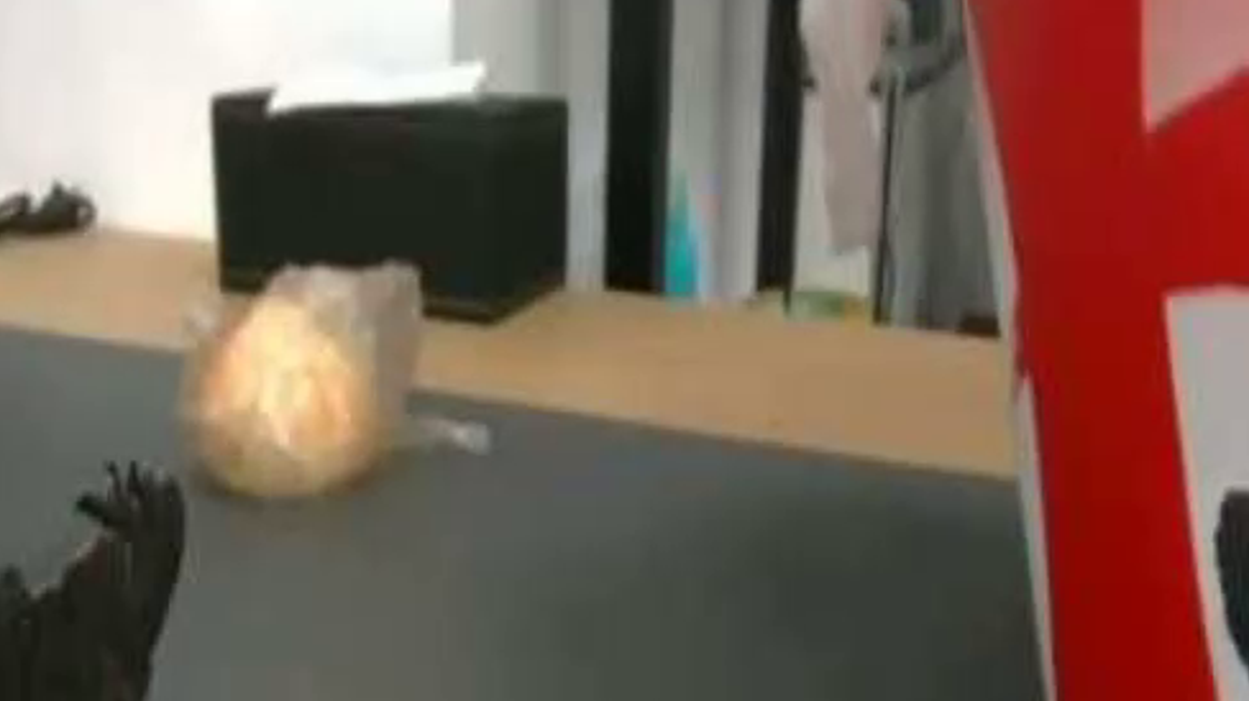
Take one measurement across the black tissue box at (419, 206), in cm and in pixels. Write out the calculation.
Real size ≈ 22.5 cm
Edge pixels: (216, 201), (564, 211)
Size in the image = √((564 − 216)² + (211 − 201)²) = 348 px
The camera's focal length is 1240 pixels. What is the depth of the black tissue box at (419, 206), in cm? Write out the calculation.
Depth = focal length × real size ÷ size in the image = 1240 × 22.5 ÷ 348 = 80.2 cm
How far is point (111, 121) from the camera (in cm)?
96.9
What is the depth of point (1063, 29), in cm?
22.0
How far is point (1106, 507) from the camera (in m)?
0.221
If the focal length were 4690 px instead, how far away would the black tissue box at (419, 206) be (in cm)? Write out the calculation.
Depth = focal length × real size ÷ size in the image = 4690 × 22.5 ÷ 348 = 303.2 cm
